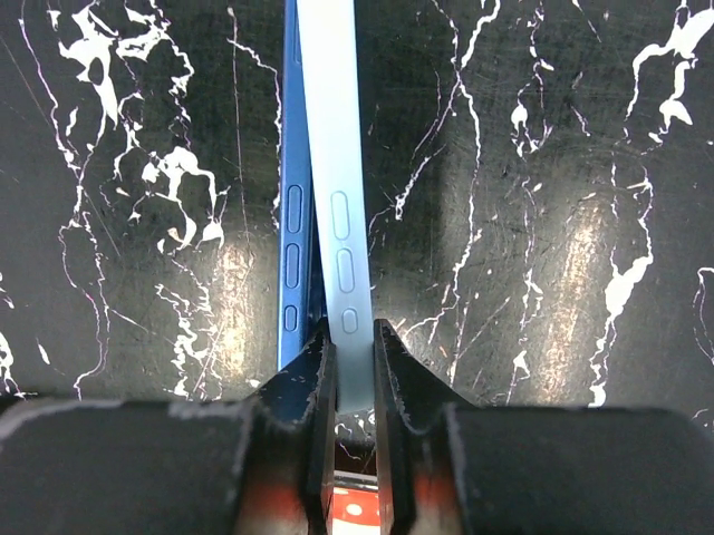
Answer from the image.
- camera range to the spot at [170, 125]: 17.2 cm
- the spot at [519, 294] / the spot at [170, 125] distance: 15.9 cm
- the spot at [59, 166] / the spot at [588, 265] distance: 22.4 cm
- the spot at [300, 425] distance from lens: 6.9 cm
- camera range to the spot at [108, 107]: 17.1 cm
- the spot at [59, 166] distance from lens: 17.9 cm
